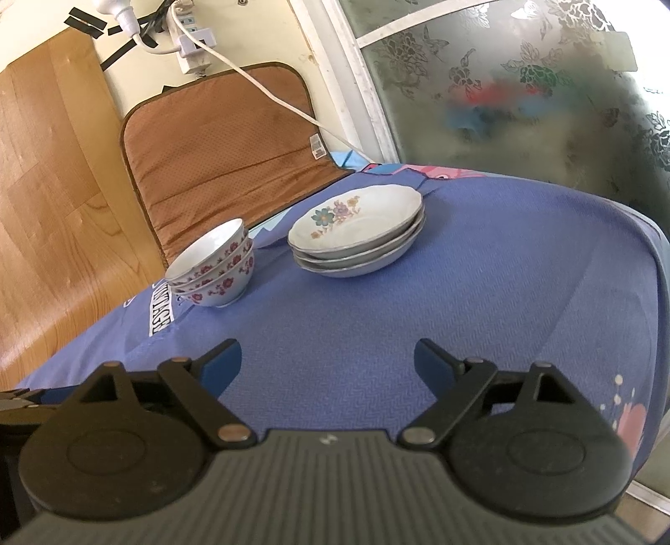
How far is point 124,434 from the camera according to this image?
0.156ft

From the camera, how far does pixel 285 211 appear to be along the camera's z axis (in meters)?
0.463

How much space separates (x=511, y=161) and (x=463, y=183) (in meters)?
0.221

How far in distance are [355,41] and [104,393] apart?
65.7 cm

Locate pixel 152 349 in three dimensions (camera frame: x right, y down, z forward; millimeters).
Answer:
(-160, 75, 249)

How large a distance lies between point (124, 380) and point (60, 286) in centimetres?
55.0

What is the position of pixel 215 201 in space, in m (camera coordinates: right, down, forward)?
(-0.195, -0.118, 0.518)

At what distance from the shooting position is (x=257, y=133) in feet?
1.707

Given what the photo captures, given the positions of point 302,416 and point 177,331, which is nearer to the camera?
point 302,416

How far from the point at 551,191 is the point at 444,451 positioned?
26.0 centimetres

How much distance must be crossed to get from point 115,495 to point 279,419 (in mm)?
126

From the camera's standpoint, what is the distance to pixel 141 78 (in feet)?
1.319

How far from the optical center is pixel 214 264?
23.6 centimetres

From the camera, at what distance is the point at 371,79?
0.537 metres

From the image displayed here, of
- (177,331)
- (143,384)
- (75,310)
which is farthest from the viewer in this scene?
(75,310)

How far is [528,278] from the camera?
0.166 m

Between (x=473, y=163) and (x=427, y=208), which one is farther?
(x=473, y=163)

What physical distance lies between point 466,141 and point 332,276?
0.409 metres

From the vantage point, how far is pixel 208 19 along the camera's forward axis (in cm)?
42.3

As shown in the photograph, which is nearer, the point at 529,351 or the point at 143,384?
the point at 143,384

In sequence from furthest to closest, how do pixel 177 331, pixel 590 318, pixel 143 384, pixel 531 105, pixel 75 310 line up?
pixel 75 310, pixel 531 105, pixel 177 331, pixel 590 318, pixel 143 384

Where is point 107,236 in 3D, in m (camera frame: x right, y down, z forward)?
(-0.385, -0.056, 0.449)

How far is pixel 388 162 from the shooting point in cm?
64.0
